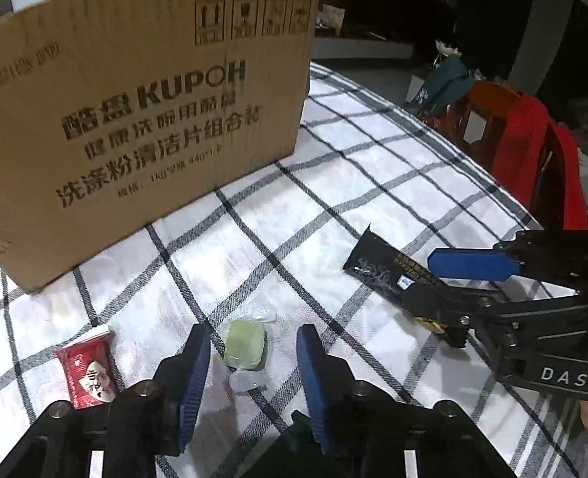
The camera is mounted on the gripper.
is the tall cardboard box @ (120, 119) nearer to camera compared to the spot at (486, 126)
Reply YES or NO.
YES

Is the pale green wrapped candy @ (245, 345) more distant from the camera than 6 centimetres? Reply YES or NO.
YES

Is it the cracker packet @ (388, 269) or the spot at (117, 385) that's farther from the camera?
The cracker packet @ (388, 269)

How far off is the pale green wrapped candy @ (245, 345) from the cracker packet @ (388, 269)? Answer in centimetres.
9.9 centimetres

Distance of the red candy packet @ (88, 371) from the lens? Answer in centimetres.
10.3 centimetres

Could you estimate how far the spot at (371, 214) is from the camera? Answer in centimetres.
22.3 centimetres

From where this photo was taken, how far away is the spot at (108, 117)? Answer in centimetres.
11.3 centimetres

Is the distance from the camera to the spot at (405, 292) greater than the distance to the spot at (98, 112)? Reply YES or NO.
YES

